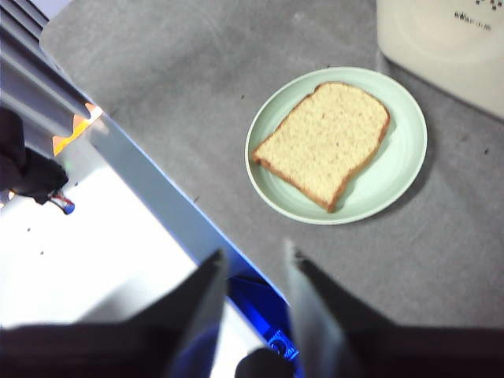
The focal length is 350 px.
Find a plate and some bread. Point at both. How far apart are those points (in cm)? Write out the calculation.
Plate: at (386, 179), depth ≈ 38.2 cm
Bread: at (329, 137), depth ≈ 40.3 cm
Offset across the image ≈ 7.4 cm
Depth offset = 40.3 - 38.2 = 2.1 cm
Distance = √(offset across the image² + depth offset²) = √(7.4² + 2.1²) = 7.7 cm
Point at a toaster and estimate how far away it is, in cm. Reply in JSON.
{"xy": [446, 41], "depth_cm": 33.1}
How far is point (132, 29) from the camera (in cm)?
61.7
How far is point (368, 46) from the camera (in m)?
0.46
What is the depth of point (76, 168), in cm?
52.8
